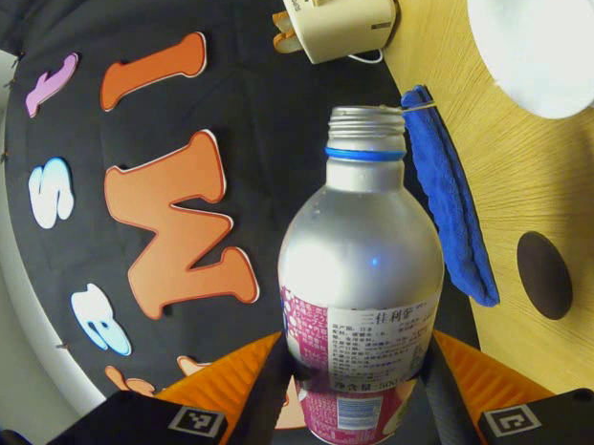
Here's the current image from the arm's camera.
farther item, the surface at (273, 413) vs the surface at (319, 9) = The surface at (319, 9)
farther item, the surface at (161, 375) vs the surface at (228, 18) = The surface at (161, 375)
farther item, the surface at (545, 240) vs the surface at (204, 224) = The surface at (204, 224)
